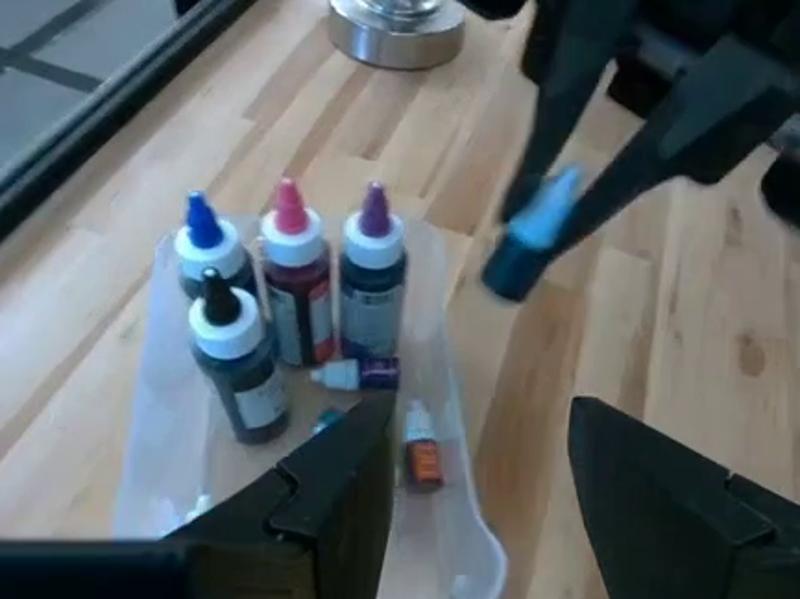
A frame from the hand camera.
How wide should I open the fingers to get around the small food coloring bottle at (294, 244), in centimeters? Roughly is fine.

3cm

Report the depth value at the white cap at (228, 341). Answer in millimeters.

244mm

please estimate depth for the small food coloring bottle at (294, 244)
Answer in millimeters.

273mm

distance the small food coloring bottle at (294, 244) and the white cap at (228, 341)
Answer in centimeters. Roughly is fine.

6cm

